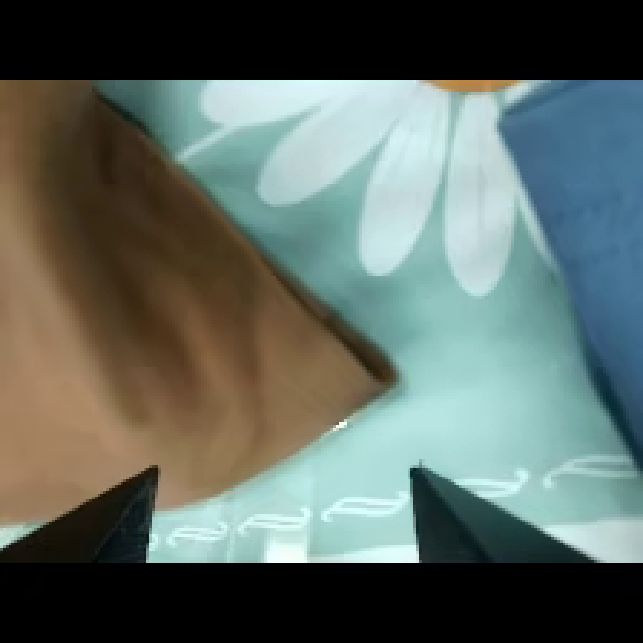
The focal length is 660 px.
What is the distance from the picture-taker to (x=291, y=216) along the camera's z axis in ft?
0.57

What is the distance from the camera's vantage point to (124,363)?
0.727ft

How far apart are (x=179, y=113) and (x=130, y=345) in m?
0.08

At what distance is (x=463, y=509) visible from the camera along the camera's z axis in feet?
0.53

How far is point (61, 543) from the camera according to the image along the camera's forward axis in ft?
0.45

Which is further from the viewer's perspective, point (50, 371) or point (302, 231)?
point (50, 371)

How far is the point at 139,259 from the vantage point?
0.20 m

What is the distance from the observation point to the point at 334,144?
0.522 feet

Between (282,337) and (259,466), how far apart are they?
2.48 inches

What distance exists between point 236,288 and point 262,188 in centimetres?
3.4

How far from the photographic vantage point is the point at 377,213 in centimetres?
16.7

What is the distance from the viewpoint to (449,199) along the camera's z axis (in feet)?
0.52

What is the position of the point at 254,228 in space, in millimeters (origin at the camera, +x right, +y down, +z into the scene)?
(-7, -35, 180)

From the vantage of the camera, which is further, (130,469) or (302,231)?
(130,469)

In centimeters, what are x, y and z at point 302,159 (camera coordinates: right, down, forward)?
(0.6, -4.9, 16.4)

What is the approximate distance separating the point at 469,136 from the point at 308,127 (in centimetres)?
3.7

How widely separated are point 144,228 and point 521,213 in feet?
0.34

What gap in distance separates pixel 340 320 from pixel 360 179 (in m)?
0.04

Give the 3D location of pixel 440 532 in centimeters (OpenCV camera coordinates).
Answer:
(4.2, 4.6, 17.1)

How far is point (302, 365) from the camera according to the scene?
0.21m

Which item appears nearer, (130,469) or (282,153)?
(282,153)
